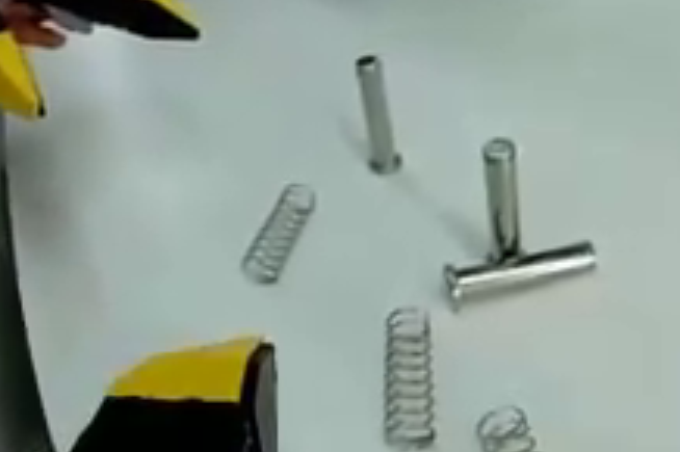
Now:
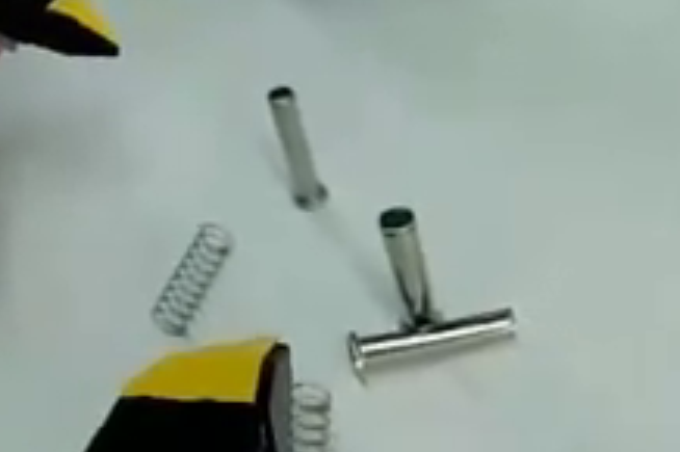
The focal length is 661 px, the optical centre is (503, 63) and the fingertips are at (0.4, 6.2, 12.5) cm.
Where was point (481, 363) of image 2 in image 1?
[568, 291]
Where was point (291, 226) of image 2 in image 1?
[370, 187]
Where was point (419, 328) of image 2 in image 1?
[507, 261]
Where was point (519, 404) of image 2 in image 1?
[605, 323]
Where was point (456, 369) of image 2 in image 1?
[545, 297]
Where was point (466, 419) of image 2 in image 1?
[558, 337]
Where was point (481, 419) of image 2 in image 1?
[572, 337]
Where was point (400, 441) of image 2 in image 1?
[499, 360]
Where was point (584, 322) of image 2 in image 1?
[650, 266]
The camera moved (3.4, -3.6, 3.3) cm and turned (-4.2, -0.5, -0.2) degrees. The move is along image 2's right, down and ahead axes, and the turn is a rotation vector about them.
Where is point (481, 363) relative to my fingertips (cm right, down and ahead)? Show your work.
In image 1: (568, 291)
Lens distortion: too large to triangulate
Depth ≈ 21.3 cm
Right of the camera ≈ -0.7 cm
Down from the camera ≈ 10.4 cm
Offset = (right, down, depth) − fingertips = (-0.7, 10.4, 21.3) − (0.4, 6.2, 12.5) = (-1.1, 4.2, 8.8) cm
Between the fingers? no
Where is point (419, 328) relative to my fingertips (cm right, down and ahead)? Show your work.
In image 1: (507, 261)
Lens distortion: too large to triangulate
Depth ≈ 22.1 cm
Right of the camera ≈ -3.0 cm
Down from the camera ≈ 9.5 cm
Offset = (right, down, depth) − fingertips = (-3.0, 9.5, 22.1) − (0.4, 6.2, 12.5) = (-3.4, 3.3, 9.6) cm
Between the fingers? no
